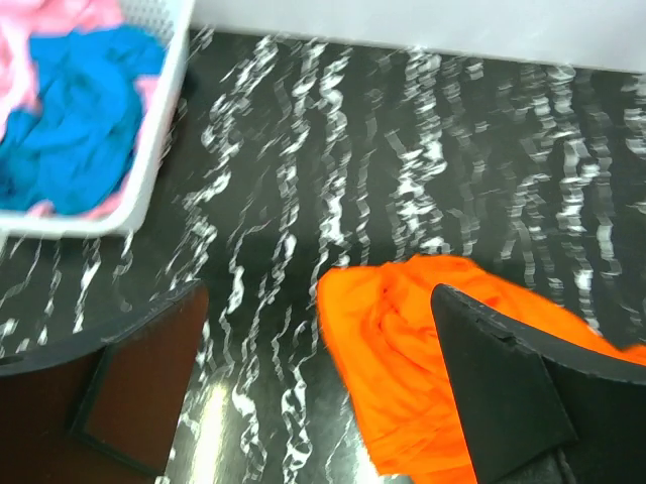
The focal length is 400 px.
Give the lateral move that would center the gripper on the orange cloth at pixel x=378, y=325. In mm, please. right by 59
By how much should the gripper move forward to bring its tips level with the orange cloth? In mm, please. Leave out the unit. 129
